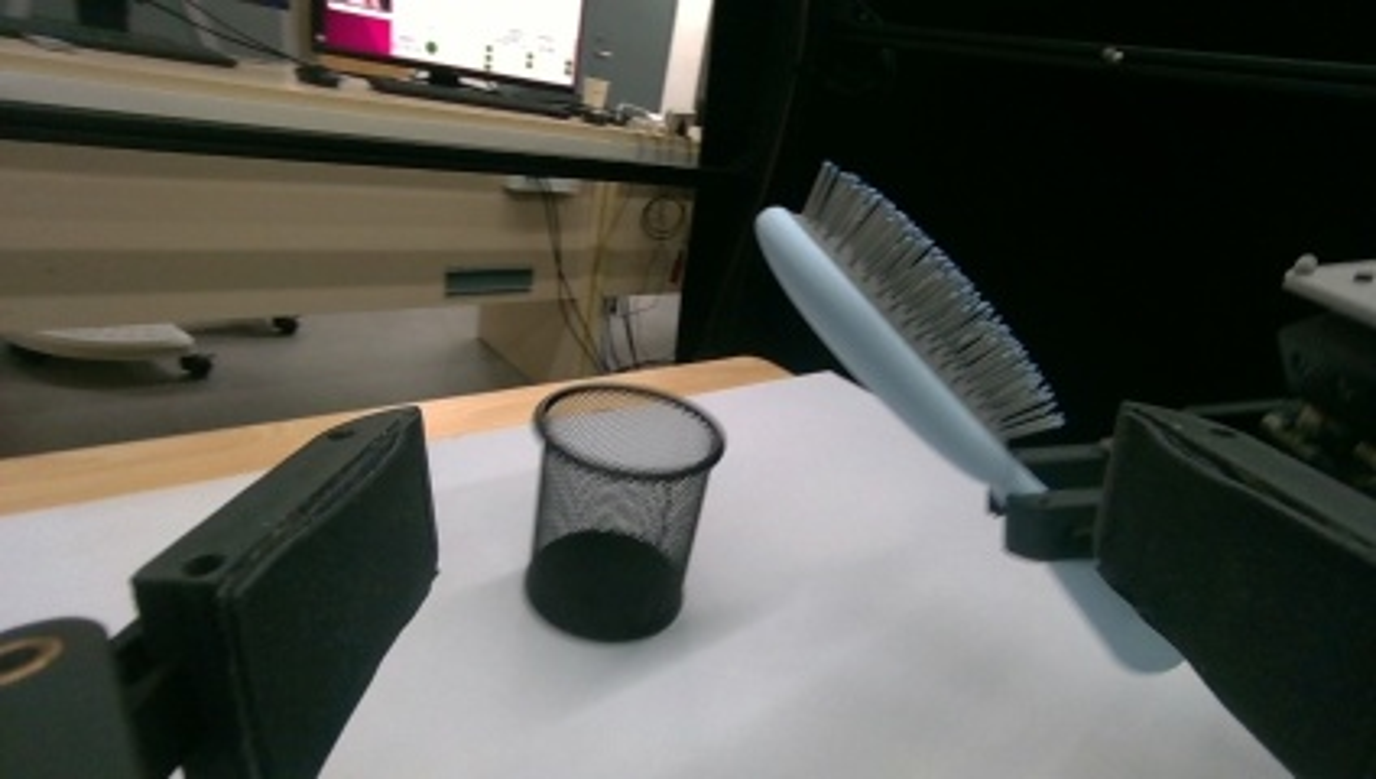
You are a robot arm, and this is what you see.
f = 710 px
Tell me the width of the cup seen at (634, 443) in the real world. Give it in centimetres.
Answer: Something like 7.4 cm.
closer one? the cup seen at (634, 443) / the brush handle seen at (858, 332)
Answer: The brush handle is closer to the camera.
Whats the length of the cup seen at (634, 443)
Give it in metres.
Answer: Somewhere around 0.124 m.
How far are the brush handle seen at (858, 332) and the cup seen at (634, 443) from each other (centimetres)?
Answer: About 18.0 cm apart.
